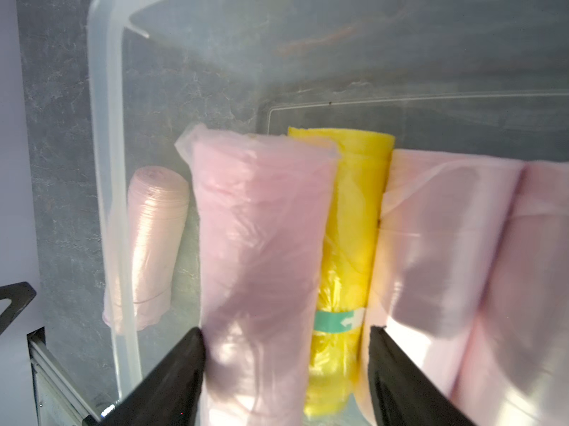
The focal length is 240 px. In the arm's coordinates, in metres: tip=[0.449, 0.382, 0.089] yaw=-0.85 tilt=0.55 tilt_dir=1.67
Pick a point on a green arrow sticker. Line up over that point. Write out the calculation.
Green arrow sticker: pixel (333, 323)
Where the gripper would land: (284, 345)
Error right in the image: about 0.013 m
Error up in the image: about -0.002 m
Image right, in the arm's axes = (cos(yaw), sin(yaw)) = (cos(-0.85), sin(-0.85)) = (0.660, -0.751)
Image up, in the arm's axes = (-sin(yaw), cos(yaw)) = (0.751, 0.660)
Move = error right * image right + error up * image up = 0.013 * (0.660, -0.751) + (-0.002) * (0.751, 0.660) = (0.007, -0.011) m
Goal = tip + move = (0.449, 0.382) + (0.007, -0.011) = (0.456, 0.371) m
Length of the move = sqrt(0.007^2 + (-0.011)^2) = 0.013 m
Lined up already (within 0.02 m)? 0.013 < 0.02, so yes
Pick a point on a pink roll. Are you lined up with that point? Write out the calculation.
Pink roll: pixel (542, 373)
Where the gripper would land: (284, 345)
Error right in the image: about 0.084 m
Error up in the image: about 0.002 m
Image right, in the arm's axes = (cos(yaw), sin(yaw)) = (cos(-0.85), sin(-0.85)) = (0.660, -0.751)
Image up, in the arm's axes = (-sin(yaw), cos(yaw)) = (0.751, 0.660)
Move = error right * image right + error up * image up = 0.084 * (0.660, -0.751) + 0.002 * (0.751, 0.660) = (0.057, -0.062) m
Goal = tip + move = (0.449, 0.382) + (0.057, -0.062) = (0.506, 0.320) m
Length of the move = sqrt(0.057^2 + (-0.062)^2) = 0.084 m
Lined up (within 0.02 m)? 0.084 >= 0.02, so no
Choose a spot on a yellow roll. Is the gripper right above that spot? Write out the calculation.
Yellow roll: pixel (366, 148)
Where the gripper would land: (284, 345)
Error right in the image: about 0.024 m
Error up in the image: about 0.072 m
Image right, in the arm's axes = (cos(yaw), sin(yaw)) = (cos(-0.85), sin(-0.85)) = (0.660, -0.751)
Image up, in the arm's axes = (-sin(yaw), cos(yaw)) = (0.751, 0.660)
Move = error right * image right + error up * image up = 0.024 * (0.660, -0.751) + 0.072 * (0.751, 0.660) = (0.070, 0.029) m
Goal = tip + move = (0.449, 0.382) + (0.070, 0.029) = (0.519, 0.411) m
Length of the move = sqrt(0.070^2 + 0.029^2) = 0.076 m
Lined up (within 0.02 m)? 0.076 >= 0.02, so no
